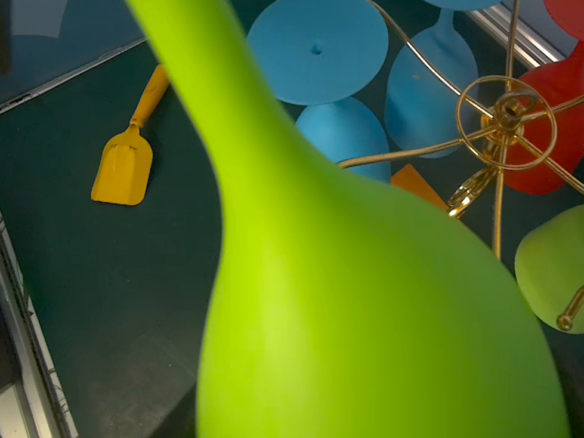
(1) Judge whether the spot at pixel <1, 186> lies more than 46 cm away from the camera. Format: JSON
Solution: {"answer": true}
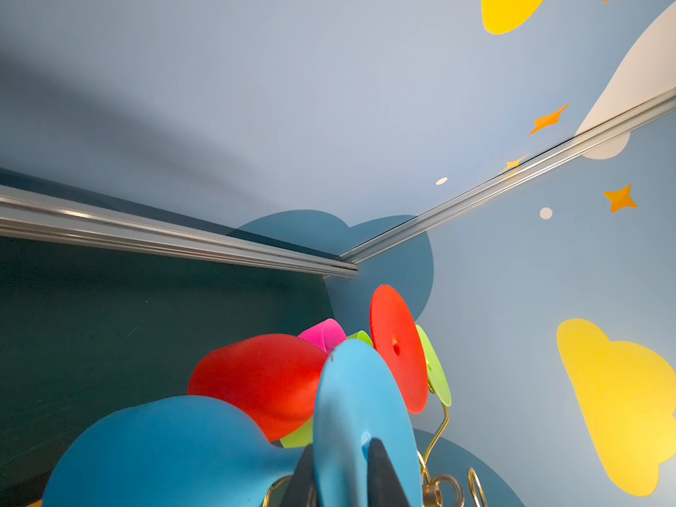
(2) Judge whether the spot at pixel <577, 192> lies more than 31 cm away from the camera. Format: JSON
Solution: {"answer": true}
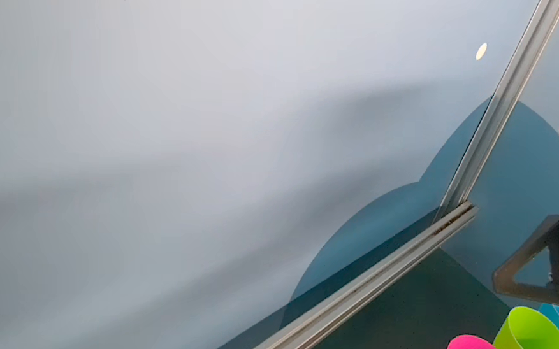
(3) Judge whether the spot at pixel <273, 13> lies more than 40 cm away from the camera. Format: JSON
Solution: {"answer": false}
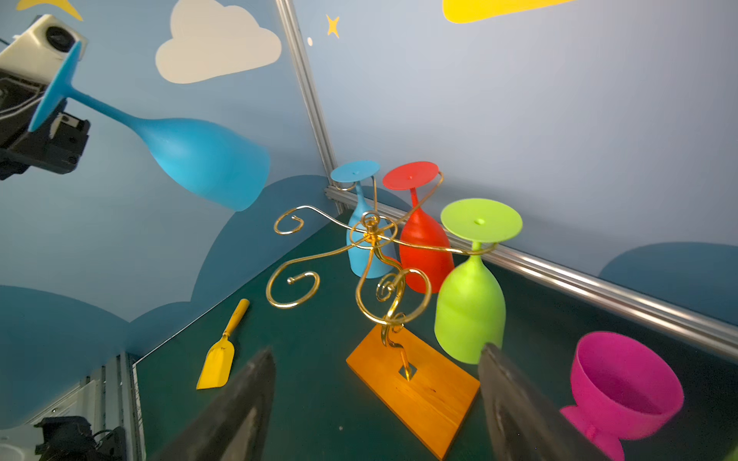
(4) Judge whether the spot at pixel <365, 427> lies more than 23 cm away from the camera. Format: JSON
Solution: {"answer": true}
